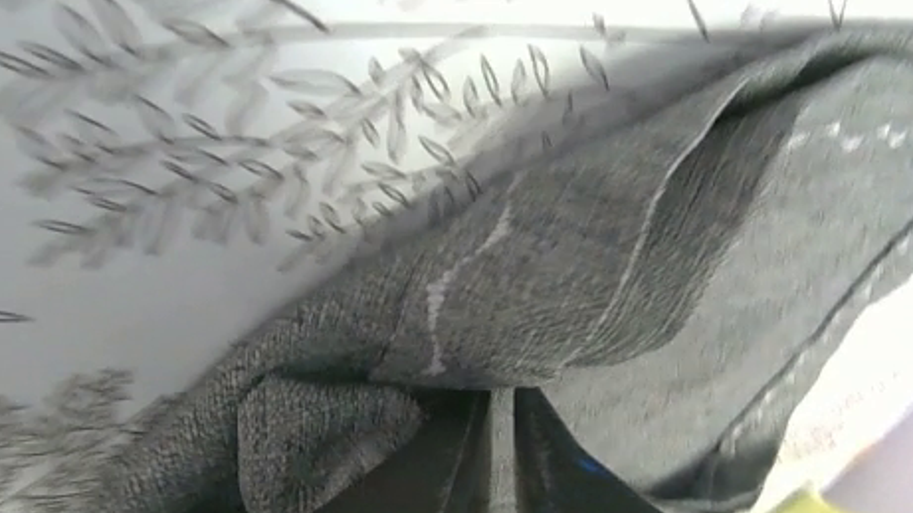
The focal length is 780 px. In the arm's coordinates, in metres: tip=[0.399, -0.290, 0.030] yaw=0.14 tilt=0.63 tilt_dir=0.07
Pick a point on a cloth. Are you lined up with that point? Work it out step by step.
Cloth: pixel (670, 272)
Spot straight below the gripper: (469, 360)
Error right in the image ≈ 0.032 m
Error up in the image ≈ 0.022 m
Image right, in the arm's axes = (cos(yaw), sin(yaw)) = (cos(0.14), sin(0.14)) = (0.990, 0.140)
Image up, in the arm's axes = (-sin(yaw), cos(yaw)) = (-0.140, 0.990)
Move = error right × image right + error up × image up = 0.032 × (0.990, 0.140) + 0.022 × (-0.140, 0.990) = (0.029, 0.026) m
New position = tip + move = (0.399, -0.290) + (0.029, 0.026) = (0.428, -0.264) m
Length of the move = √(0.029² + 0.026²) = 0.039 m
Lined up (within 0.02 m)? 0.039 ≥ 0.02, so no
